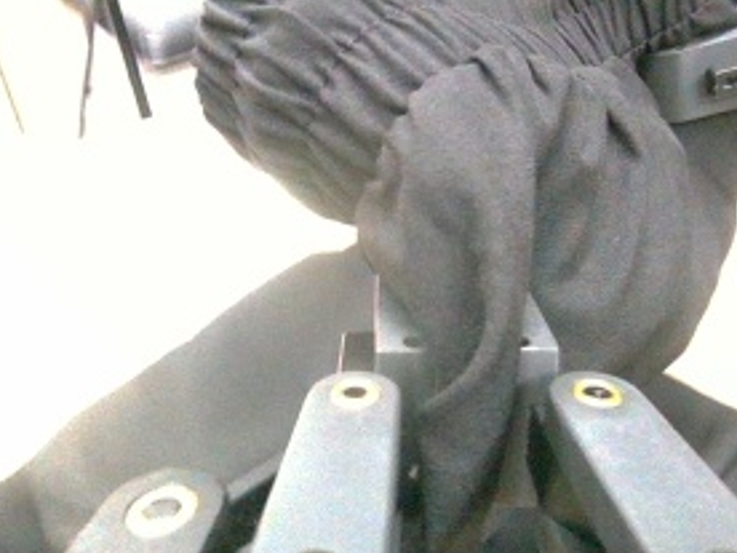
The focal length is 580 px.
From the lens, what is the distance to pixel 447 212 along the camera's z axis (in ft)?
0.29

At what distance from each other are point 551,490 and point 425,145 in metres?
0.05

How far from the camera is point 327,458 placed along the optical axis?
0.06 metres

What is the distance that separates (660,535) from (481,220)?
0.157 feet

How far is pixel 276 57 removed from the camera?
0.10m

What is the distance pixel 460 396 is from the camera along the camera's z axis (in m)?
0.08

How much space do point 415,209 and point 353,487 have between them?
1.72 inches

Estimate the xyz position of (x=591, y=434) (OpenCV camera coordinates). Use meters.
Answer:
(0.025, 0.018, 0.064)

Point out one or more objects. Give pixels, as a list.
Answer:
- grey-black cloth [516, 212]

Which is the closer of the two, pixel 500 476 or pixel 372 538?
pixel 372 538

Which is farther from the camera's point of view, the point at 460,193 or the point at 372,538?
the point at 460,193

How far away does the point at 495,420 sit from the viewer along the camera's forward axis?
81 mm

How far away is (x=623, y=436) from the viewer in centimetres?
6.3

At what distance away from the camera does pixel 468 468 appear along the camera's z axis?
0.271ft

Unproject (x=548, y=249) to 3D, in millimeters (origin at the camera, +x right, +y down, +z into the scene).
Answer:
(34, -5, 107)

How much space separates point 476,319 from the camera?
87 millimetres

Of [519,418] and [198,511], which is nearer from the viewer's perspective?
[198,511]
